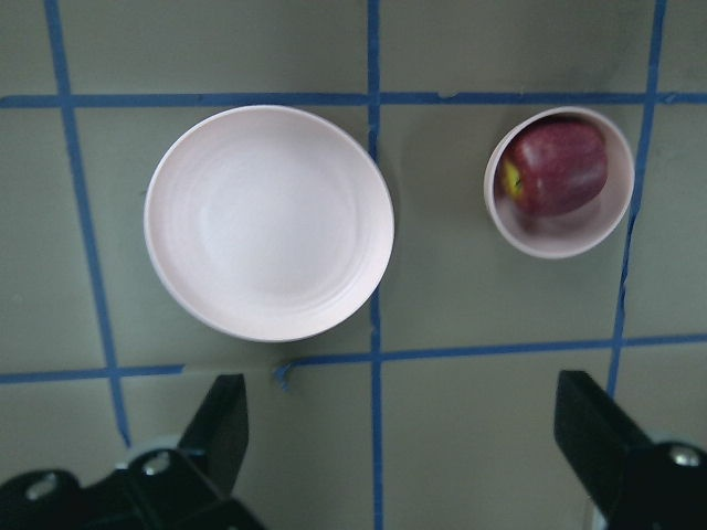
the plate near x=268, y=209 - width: 0.197m
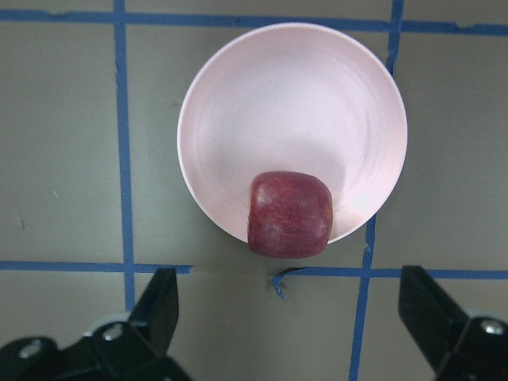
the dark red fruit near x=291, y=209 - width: 0.064m
